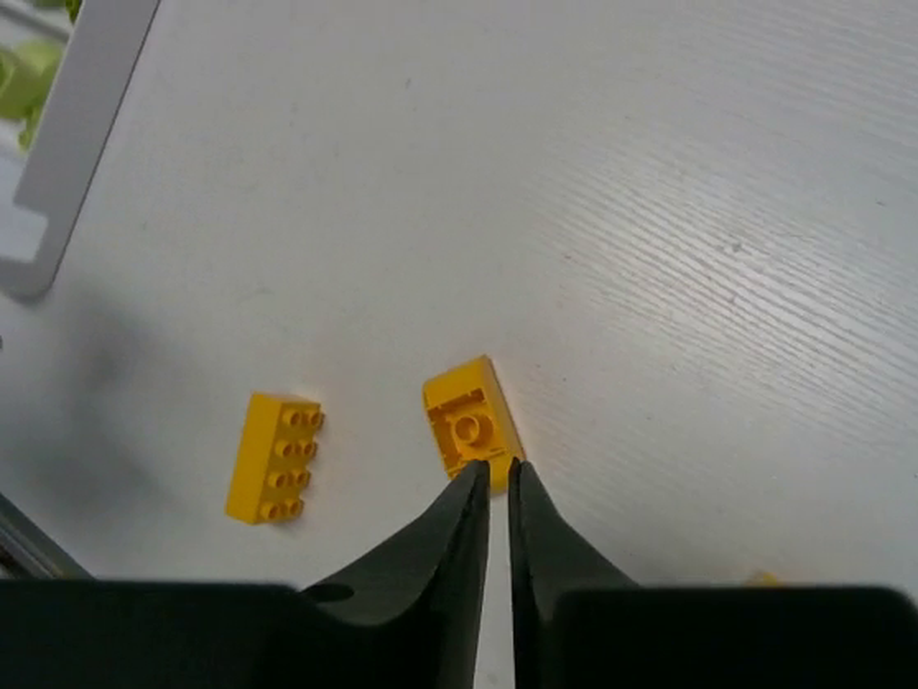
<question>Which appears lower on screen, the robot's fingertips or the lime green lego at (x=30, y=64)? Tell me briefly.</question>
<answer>In the image, the robot's fingertips appear lower than the lime green lego at (x=30, y=64).</answer>
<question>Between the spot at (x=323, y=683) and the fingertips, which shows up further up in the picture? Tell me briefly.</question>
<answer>The fingertips are further up in the picture.</answer>
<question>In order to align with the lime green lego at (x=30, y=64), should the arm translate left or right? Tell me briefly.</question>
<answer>Should be left.</answer>
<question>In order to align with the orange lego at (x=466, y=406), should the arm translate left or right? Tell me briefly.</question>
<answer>Should be left.</answer>
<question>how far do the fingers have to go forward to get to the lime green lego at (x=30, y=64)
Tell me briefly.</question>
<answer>32.5 cm ahead.</answer>
